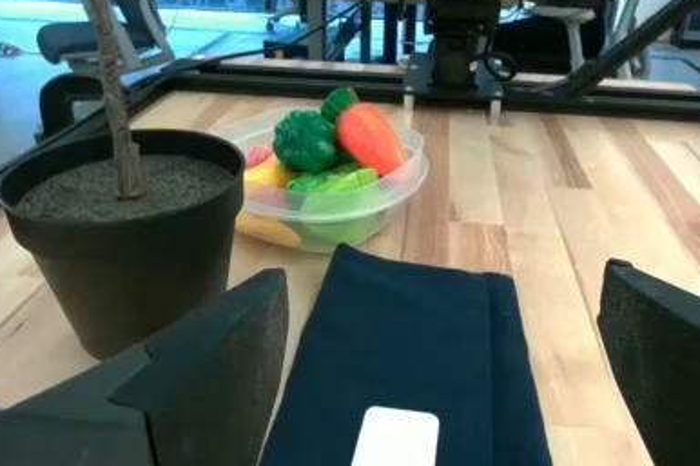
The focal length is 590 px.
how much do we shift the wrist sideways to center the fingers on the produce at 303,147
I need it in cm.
7.2cm to the left
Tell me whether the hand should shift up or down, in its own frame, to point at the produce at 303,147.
down
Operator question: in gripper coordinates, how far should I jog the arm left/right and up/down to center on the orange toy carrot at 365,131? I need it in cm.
2.6cm to the left, 5.6cm down
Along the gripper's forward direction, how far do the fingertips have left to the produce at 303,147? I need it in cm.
roughly 33.0cm
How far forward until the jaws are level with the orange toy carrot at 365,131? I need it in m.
roughly 0.340m
